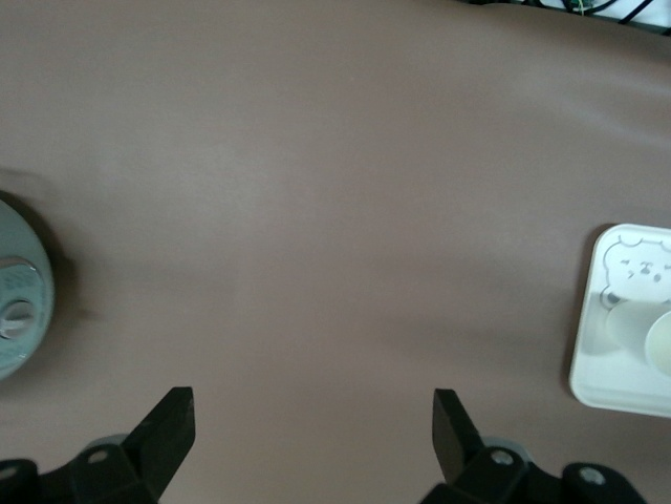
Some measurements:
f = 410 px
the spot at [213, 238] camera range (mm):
493
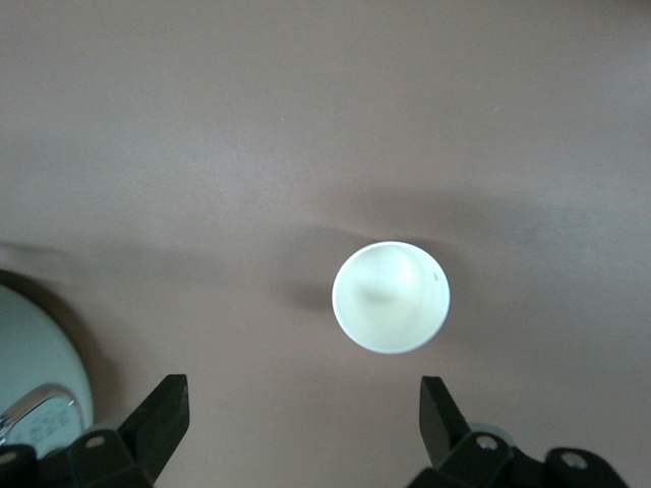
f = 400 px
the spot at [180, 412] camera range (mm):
145
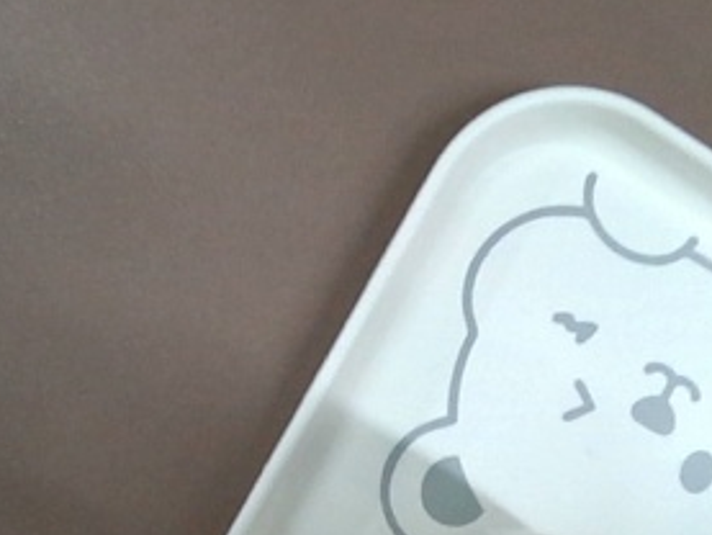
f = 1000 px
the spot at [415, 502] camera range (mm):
208
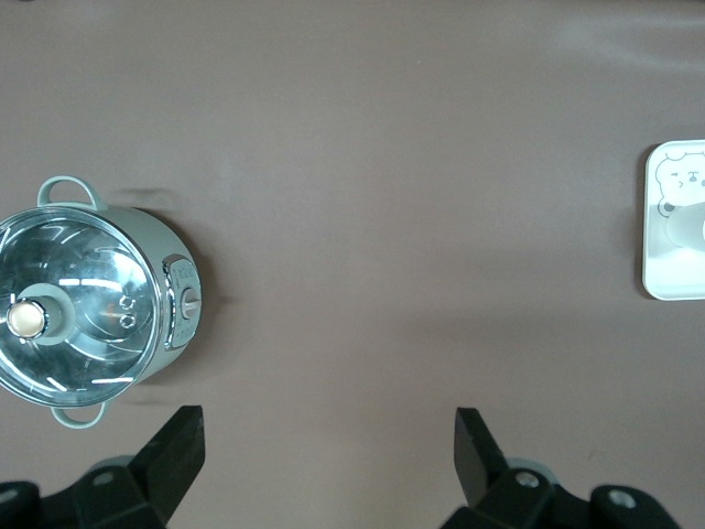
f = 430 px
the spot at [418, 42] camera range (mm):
586
